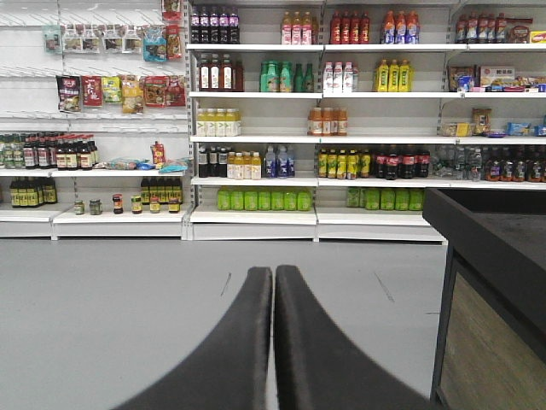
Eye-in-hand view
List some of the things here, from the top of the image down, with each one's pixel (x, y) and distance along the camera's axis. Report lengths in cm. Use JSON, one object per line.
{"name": "red bottle", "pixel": [335, 25], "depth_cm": 270.6}
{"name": "white shelf", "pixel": [199, 47], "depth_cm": 264.7}
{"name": "white shelf", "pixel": [420, 48], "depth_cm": 264.2}
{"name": "yellow bottle", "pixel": [404, 68], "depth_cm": 270.5}
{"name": "yellow bottle", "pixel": [394, 70], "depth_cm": 271.0}
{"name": "yellow bottle", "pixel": [382, 76], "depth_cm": 272.2}
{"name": "green bottle", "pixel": [309, 81], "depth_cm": 291.7}
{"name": "green bottle", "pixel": [299, 84], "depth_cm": 289.8}
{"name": "snack bag", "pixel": [68, 86], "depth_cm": 295.0}
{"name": "snack bag", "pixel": [132, 94], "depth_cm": 298.1}
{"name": "white shelf", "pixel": [289, 182], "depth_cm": 284.3}
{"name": "white shelf", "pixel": [322, 182], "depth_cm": 283.8}
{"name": "small glass jar", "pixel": [117, 198], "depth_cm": 290.3}
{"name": "small glass jar", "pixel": [154, 206], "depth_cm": 294.2}
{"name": "small glass jar", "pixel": [95, 207], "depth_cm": 288.1}
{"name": "small glass jar", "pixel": [78, 207], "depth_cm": 293.4}
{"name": "small glass jar", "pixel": [136, 207], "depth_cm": 292.7}
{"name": "small glass jar", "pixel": [174, 207], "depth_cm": 294.9}
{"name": "white shelf", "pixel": [203, 213], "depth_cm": 294.7}

